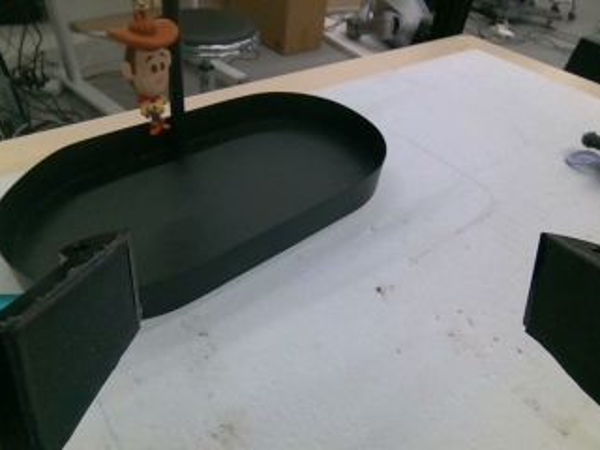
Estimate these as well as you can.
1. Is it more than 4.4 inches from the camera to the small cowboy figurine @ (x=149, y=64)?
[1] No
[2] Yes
[2]
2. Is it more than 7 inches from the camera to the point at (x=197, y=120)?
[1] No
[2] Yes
[2]
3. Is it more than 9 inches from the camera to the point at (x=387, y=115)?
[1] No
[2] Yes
[2]
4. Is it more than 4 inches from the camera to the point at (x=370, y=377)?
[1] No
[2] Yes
[2]
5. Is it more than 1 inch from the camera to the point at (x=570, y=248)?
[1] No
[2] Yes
[2]
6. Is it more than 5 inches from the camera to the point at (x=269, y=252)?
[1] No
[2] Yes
[2]
